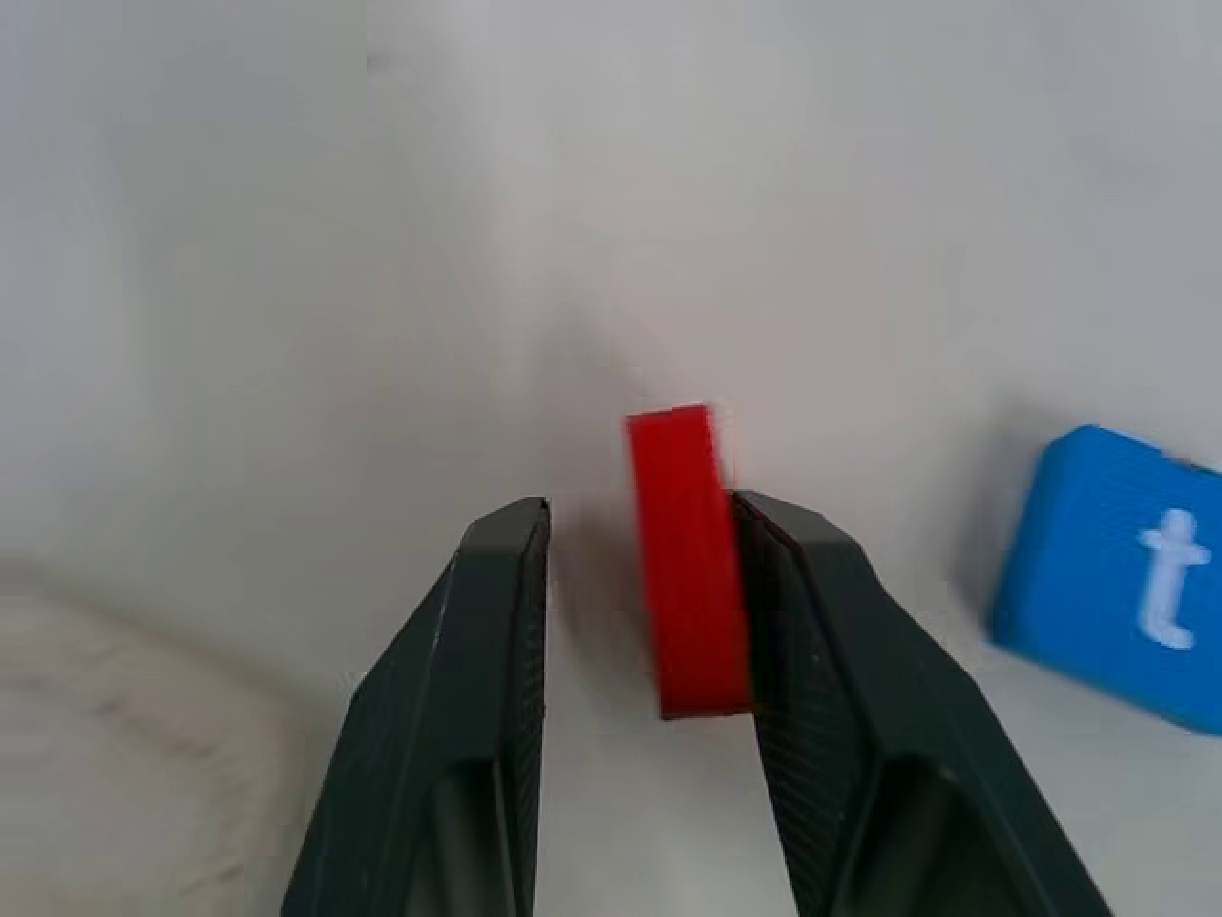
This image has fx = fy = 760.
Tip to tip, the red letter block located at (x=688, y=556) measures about 3.5 centimeters.
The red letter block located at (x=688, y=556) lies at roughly 8.5 centimeters from the camera.
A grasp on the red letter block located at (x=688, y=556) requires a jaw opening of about 1.1 centimeters.
